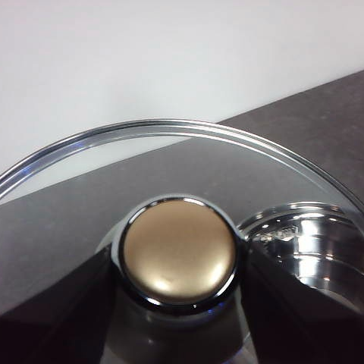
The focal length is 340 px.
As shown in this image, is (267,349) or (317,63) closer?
(267,349)

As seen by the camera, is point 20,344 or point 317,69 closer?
point 20,344

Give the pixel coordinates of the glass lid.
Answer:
[44,205]

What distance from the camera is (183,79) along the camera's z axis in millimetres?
775

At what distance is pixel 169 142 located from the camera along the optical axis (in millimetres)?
875

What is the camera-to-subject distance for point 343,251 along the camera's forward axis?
1.374ft

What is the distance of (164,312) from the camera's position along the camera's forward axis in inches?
3.79

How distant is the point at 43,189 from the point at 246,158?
0.494m

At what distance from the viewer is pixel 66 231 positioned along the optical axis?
0.716m

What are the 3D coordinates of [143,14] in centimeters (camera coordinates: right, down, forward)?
(-7.4, -32.5, 67.0)

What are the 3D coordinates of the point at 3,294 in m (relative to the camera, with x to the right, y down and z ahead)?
(-0.324, 0.204, 0.624)

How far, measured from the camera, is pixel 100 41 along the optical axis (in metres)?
0.674

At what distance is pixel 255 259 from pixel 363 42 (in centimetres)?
93.8

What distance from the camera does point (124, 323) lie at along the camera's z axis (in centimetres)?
11.2

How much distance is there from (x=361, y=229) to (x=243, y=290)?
8.6 cm

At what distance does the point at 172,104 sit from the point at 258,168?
252mm

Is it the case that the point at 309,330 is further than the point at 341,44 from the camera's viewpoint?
No

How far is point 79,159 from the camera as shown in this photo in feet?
2.728
